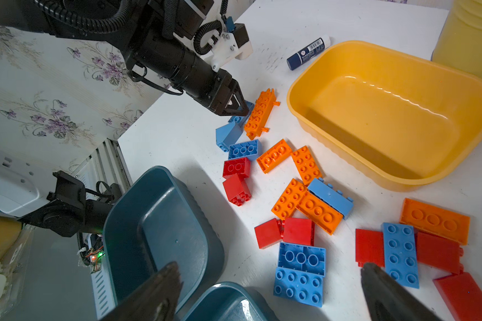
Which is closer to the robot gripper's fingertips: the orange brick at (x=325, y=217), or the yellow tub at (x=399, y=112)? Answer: The orange brick
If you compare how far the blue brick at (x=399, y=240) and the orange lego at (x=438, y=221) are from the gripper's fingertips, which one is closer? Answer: The blue brick
